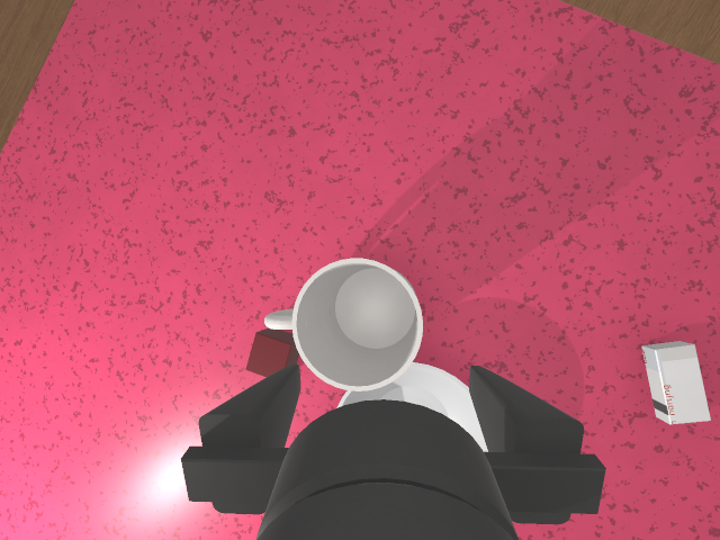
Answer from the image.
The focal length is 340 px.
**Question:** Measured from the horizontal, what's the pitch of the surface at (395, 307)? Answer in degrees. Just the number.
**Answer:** 0

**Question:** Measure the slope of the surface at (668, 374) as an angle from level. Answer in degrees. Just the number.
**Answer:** 0

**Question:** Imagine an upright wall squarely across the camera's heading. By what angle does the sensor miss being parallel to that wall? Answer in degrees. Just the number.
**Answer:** 81

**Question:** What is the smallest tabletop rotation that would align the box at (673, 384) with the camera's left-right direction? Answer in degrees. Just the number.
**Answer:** 80

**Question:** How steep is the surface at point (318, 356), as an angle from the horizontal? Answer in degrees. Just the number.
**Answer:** 90

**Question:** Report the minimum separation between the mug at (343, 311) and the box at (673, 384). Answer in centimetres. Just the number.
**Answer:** 18.6

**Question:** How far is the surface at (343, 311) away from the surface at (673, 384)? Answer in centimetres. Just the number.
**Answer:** 27.2

